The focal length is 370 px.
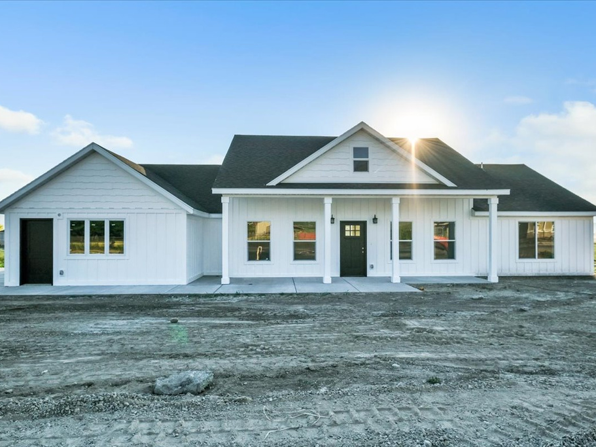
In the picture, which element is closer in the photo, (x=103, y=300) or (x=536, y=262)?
(x=103, y=300)

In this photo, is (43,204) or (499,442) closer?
(499,442)

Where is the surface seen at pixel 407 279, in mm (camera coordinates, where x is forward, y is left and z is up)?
(14185, -4298, -2192)

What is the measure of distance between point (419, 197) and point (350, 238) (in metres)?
3.32

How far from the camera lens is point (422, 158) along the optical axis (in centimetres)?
1673

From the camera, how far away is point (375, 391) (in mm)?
4418

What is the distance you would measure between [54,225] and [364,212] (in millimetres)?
11554

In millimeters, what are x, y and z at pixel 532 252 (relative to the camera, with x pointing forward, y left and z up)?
(15628, -10233, -1250)

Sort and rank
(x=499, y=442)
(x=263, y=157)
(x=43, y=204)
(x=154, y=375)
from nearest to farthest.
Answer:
(x=499, y=442)
(x=154, y=375)
(x=43, y=204)
(x=263, y=157)

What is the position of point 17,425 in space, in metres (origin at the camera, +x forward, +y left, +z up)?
(3.80, 2.81, -2.02)

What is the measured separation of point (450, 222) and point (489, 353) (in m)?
10.6

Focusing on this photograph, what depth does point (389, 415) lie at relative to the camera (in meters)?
3.79

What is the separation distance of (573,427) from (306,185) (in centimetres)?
1077

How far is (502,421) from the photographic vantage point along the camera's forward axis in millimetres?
3635

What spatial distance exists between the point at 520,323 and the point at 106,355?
7.93m

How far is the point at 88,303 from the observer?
33.6 feet

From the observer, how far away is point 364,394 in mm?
4310

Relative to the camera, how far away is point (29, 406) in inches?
166

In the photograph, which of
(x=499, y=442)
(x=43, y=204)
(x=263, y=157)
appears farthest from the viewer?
(x=263, y=157)

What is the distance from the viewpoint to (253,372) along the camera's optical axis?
16.7 feet

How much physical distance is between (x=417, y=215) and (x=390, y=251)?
1929mm

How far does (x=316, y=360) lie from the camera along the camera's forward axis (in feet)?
18.2

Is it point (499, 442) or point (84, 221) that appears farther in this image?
point (84, 221)
